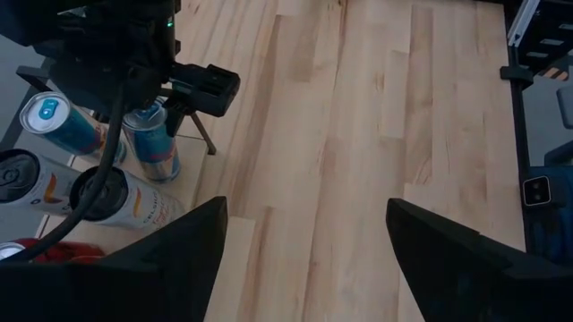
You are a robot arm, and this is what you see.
Which one, up or down in the camera frame, makes the tool point straight at the red can at (64,250)? -> down
Should the jaws be shifted right to match up with the red can at (64,250)? Reply YES or NO. -> NO
